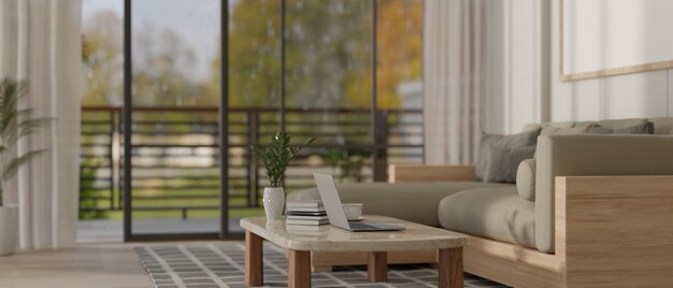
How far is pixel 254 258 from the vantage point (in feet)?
16.9

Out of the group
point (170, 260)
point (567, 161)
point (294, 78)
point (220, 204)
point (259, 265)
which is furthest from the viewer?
point (294, 78)

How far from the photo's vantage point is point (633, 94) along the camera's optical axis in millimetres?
6051

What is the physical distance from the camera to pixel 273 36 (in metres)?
9.36

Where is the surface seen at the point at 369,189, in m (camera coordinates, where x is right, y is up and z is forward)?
(0.19, -0.26, 5.93)

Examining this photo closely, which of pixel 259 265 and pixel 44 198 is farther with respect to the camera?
pixel 44 198

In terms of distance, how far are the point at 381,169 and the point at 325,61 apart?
1.67m

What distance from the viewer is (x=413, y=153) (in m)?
8.91

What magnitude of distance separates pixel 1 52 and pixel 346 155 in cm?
292

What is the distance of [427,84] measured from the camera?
26.7 feet

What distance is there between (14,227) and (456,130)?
11.0 ft

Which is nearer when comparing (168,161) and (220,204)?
(220,204)

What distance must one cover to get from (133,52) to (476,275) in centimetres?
363

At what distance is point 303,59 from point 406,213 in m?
3.65

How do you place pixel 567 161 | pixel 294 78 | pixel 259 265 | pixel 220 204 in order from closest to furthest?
pixel 567 161 → pixel 259 265 → pixel 220 204 → pixel 294 78

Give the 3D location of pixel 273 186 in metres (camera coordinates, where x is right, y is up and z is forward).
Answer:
(-0.31, -0.21, 5.15)

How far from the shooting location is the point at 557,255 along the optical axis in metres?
4.30

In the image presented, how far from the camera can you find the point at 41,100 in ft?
23.6

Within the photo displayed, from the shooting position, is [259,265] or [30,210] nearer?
[259,265]

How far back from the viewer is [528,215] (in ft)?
15.1

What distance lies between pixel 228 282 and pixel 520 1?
11.4 feet

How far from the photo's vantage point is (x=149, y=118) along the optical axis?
939 centimetres

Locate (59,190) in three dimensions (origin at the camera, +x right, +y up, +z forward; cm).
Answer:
(-192, -32, 726)
